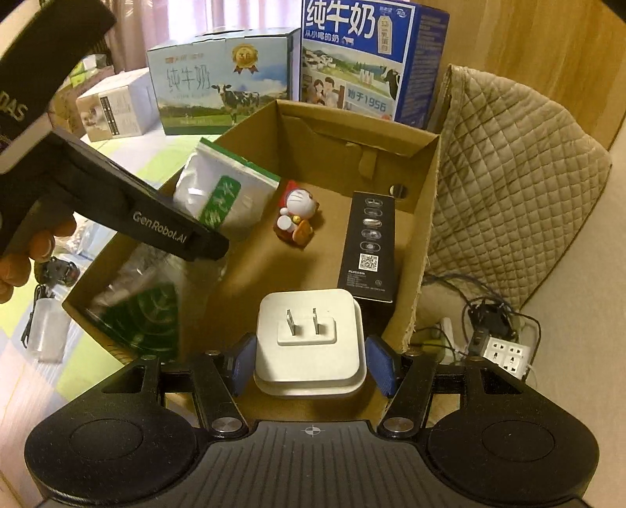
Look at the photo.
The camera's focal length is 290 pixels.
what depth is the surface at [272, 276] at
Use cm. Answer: 32.7cm
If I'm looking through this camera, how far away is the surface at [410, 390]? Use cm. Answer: 7.3cm
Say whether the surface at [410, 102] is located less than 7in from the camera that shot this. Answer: nope
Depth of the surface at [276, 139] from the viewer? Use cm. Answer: 37.4cm
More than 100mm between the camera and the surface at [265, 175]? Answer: yep
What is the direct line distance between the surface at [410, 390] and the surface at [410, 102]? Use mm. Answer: 416mm
